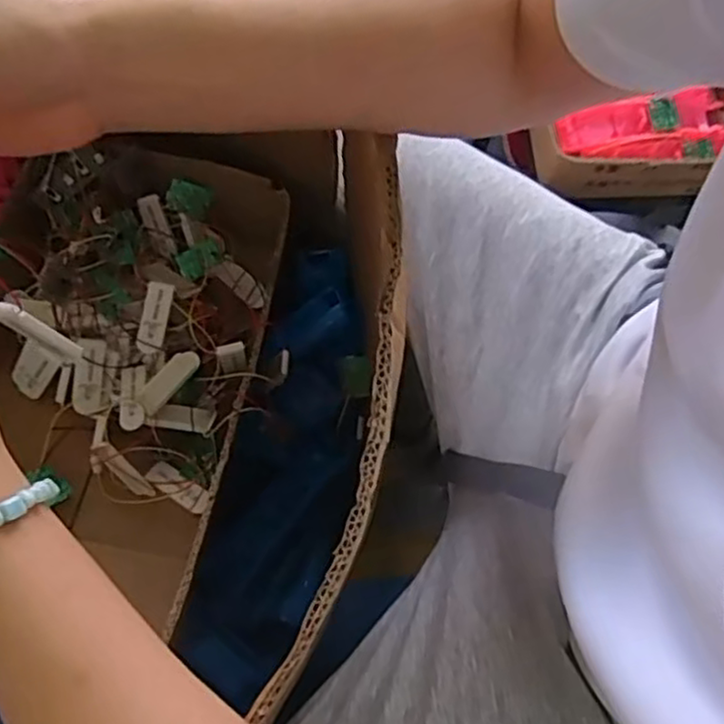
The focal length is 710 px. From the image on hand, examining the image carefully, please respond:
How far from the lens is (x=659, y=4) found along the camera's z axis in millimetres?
298

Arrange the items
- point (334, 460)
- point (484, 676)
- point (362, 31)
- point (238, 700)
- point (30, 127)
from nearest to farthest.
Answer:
point (30, 127) < point (362, 31) < point (484, 676) < point (238, 700) < point (334, 460)

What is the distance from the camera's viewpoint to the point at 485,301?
1.800 ft

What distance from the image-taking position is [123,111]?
323 mm

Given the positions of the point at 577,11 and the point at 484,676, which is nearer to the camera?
the point at 577,11

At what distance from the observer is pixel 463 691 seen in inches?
17.53

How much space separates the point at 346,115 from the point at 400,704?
36.5cm

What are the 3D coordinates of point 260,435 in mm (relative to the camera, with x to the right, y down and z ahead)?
(-83, 63, 579)

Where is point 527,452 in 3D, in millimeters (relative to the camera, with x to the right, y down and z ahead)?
(111, 63, 477)

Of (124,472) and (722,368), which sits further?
(124,472)

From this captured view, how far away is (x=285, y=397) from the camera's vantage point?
1.949 feet

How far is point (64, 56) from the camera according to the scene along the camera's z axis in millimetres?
298

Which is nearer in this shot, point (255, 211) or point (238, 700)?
point (238, 700)

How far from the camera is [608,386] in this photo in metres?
0.435

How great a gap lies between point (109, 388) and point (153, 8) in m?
0.315

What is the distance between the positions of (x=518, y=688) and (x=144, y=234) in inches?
17.35

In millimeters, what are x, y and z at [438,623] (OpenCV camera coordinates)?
(53, 183, 478)

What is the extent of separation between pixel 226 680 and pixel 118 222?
0.357m

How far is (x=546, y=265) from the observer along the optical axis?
54.1cm

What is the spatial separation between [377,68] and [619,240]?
28.1cm

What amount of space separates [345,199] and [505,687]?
0.398 meters

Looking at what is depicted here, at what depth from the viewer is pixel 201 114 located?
1.114 ft

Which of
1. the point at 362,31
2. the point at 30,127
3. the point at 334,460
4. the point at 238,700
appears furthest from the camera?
the point at 334,460
